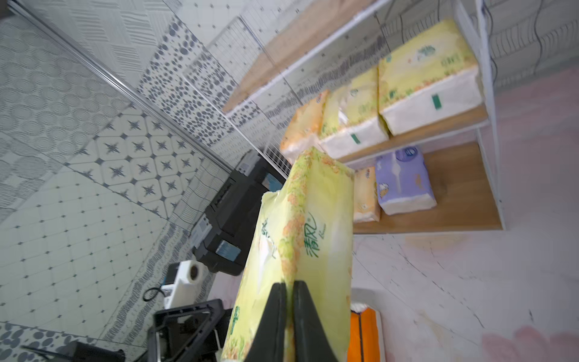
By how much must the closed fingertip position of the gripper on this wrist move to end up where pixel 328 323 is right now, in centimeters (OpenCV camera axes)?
(2.0, 1.5, 0.2)

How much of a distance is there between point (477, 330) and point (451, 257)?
0.339 ft

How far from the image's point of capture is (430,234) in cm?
41.0

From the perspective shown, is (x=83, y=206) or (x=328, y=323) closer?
(x=328, y=323)

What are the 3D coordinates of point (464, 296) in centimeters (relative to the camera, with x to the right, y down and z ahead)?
(29.2, 18.3, 33.2)

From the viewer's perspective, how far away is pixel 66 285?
55.6 centimetres

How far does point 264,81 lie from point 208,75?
0.508 metres

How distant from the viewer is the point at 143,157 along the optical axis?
2.533 feet

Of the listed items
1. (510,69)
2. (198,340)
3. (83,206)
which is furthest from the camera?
(83,206)

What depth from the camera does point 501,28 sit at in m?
0.420

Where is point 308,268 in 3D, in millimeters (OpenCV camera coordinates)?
(11, 41, 99)

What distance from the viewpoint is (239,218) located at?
67.8cm

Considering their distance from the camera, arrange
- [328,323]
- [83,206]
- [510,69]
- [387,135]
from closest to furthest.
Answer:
[328,323] < [387,135] < [510,69] < [83,206]

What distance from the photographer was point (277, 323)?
0.069m

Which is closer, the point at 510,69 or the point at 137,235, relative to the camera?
the point at 510,69

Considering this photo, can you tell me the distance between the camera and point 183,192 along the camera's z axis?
2.809ft

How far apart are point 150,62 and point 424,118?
31.90 inches

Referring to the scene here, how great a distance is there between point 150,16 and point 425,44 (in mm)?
685

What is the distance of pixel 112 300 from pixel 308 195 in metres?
0.816

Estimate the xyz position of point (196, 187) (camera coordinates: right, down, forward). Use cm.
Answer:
(-40.2, 4.2, 90.5)

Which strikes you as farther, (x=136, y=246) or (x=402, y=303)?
(x=136, y=246)

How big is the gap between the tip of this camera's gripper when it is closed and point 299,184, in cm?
5.2

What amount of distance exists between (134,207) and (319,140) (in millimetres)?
728

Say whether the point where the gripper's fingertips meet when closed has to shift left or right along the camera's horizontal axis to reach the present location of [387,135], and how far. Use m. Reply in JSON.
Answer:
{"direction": "right", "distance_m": 0.134}

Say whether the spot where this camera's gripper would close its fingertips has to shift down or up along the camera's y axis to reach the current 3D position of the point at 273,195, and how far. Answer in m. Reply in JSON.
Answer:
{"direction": "up", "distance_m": 0.039}

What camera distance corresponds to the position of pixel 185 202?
851mm

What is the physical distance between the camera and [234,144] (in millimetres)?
893
